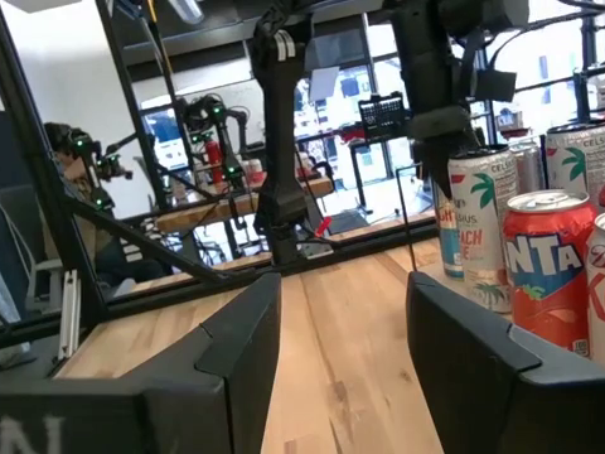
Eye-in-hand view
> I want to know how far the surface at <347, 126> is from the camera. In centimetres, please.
From the viewpoint of this photo, the surface at <347, 126> is 340.4cm away.
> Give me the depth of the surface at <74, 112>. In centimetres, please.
Looking through the camera, the surface at <74, 112> is about 268.1cm away.
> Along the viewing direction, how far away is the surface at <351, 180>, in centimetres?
The z-distance from the camera to the surface at <351, 180> is 349.8cm.
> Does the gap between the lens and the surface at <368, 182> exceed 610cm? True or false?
False
